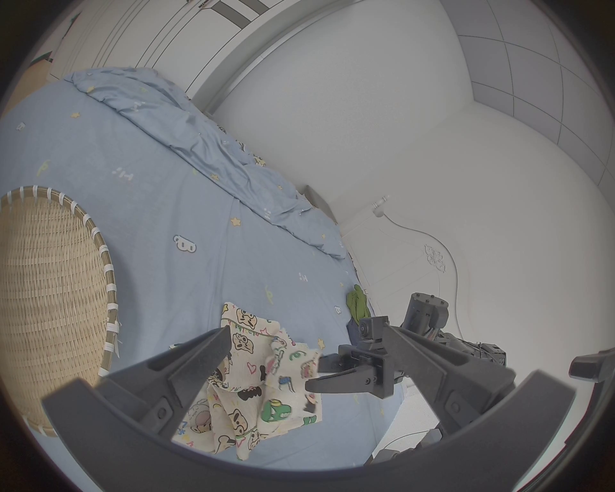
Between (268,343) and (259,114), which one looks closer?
(268,343)

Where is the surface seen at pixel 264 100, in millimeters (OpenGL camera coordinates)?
(-353, 1196, -1064)

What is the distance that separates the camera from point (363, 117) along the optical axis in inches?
51.36

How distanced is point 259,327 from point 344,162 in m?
1.769

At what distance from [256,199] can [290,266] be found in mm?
285

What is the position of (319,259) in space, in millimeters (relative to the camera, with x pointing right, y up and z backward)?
(60, -67, -831)

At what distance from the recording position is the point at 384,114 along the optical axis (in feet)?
4.229

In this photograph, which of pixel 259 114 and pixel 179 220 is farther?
pixel 259 114

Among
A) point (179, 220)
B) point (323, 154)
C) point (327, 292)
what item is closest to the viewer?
point (179, 220)

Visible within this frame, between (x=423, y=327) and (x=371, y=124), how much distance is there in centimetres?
183.3

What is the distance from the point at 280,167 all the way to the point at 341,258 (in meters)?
1.109

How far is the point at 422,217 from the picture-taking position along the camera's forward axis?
1131mm

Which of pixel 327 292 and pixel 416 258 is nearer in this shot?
pixel 327 292

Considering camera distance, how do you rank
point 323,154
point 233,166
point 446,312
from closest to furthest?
point 446,312 < point 233,166 < point 323,154

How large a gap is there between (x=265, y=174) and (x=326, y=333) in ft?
2.415

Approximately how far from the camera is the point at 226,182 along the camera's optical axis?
52.4 centimetres

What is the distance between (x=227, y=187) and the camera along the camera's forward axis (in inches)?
20.75

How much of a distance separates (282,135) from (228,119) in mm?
496

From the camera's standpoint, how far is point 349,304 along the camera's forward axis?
0.787 m

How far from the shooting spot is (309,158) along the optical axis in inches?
60.84

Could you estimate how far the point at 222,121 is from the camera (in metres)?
1.112

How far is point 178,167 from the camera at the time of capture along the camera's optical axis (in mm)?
388

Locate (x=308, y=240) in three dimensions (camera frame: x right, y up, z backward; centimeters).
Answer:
(0.5, 3.2, -82.2)
